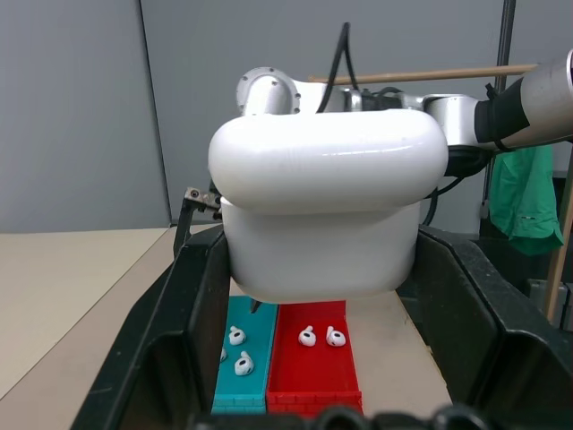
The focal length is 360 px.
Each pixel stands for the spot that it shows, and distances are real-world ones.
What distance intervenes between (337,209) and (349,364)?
26.9 centimetres

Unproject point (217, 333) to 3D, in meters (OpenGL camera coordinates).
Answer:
(-0.015, -0.026, -0.077)

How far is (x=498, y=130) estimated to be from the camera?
12.68 inches

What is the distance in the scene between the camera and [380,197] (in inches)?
2.96

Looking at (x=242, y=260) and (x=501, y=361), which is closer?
(x=501, y=361)

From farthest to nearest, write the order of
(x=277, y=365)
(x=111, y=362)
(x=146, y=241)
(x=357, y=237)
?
1. (x=146, y=241)
2. (x=277, y=365)
3. (x=357, y=237)
4. (x=111, y=362)

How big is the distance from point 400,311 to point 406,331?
0.034 metres

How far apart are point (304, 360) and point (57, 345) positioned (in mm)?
271

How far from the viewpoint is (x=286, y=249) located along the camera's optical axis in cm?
8.9

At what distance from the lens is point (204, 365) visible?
67mm

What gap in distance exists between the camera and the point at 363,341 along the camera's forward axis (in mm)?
340

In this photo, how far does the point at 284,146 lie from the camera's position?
0.072m

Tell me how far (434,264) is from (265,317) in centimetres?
32.0

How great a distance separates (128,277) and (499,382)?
1.778 feet

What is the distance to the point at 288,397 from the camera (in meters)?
0.256

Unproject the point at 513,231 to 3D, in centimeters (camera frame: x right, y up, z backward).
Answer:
(57.3, -3.7, -87.8)

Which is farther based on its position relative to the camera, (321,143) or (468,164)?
(468,164)

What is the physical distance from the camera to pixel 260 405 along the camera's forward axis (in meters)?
0.256

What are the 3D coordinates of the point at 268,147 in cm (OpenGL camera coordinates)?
(-0.4, 1.4, -7.2)

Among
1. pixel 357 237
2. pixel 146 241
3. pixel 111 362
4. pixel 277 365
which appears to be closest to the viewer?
pixel 111 362

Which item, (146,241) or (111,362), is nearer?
(111,362)

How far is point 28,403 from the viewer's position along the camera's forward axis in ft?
0.981

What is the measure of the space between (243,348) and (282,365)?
0.047 m
